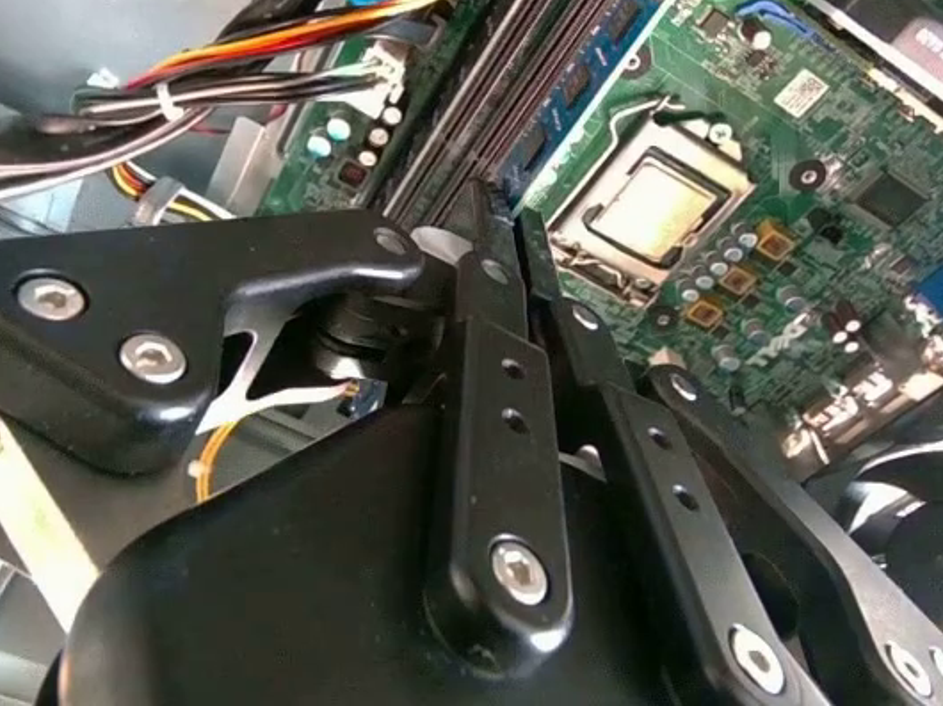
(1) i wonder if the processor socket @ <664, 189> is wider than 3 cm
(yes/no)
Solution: yes
